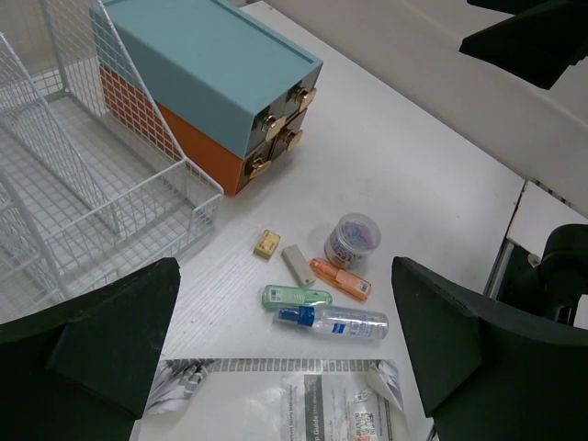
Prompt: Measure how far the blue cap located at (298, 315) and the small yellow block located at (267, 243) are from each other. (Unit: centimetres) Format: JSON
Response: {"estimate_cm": 10.1}

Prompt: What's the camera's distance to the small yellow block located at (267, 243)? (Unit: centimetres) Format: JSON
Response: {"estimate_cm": 45.5}

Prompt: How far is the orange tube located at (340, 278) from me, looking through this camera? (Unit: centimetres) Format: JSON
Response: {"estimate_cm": 45.9}

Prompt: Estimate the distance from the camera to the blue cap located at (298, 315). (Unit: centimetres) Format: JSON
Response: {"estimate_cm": 40.6}

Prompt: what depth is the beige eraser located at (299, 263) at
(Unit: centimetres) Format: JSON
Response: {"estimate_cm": 45.6}

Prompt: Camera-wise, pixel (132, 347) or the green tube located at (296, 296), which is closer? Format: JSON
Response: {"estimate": "pixel (132, 347)"}

